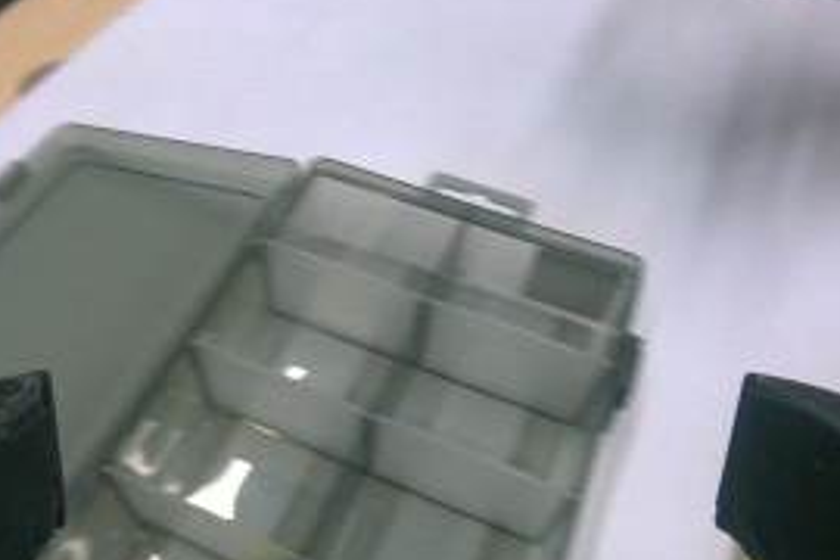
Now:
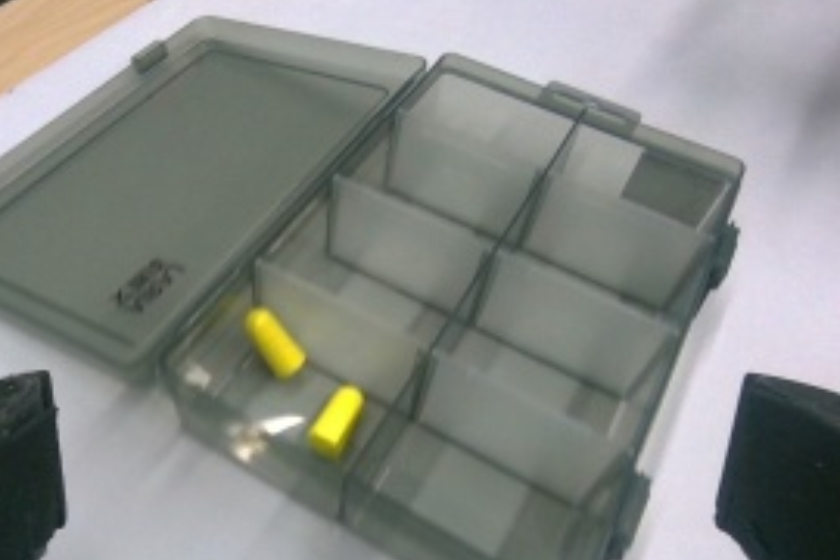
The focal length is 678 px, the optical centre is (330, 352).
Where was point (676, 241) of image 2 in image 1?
[575, 364]
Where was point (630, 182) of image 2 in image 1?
[528, 279]
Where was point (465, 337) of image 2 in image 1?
[358, 493]
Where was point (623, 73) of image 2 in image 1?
[523, 126]
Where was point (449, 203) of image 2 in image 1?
[337, 324]
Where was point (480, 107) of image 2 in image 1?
[360, 211]
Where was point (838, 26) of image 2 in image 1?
[744, 40]
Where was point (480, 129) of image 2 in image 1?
[364, 231]
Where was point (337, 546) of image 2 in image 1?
out of view
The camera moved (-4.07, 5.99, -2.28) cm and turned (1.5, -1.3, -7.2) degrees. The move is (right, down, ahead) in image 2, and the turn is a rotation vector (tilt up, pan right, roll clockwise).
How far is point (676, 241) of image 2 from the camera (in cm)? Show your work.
Match in image 1: (575, 364)
Lens distortion: small
With the camera's turn undone = (575, 364) rotated by (-1.5, 1.3, 7.2) degrees = (588, 414)
Disparity in y = 414 - 241 = 173 px
Pixels from centre = 414 - 352 = 62 px
Depth = (focal length * move down - pixels from centre * move ahead) / disparity = (678 * 5.99 - 62 * (-2.28)) / 173 = (4061.22 - (-141.36)) / 173 = 4202.58 / 173 = 24.3 cm
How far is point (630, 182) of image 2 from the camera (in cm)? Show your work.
Match in image 1: (528, 279)
Lens distortion: small
With the camera's turn undone = (528, 279) rotated by (-1.5, 1.3, 7.2) degrees = (551, 323)
Disparity in y = 323 - 182 = 141 px
Pixels from centre = 323 - 352 = -29 px
Depth = (focal length * move down - pixels from centre * move ahead) / disparity = (678 * 5.99 - (-29) * (-2.28)) / 141 = (4061.22 - 66.12) / 141 = 3995.1 / 141 = 28.3 cm
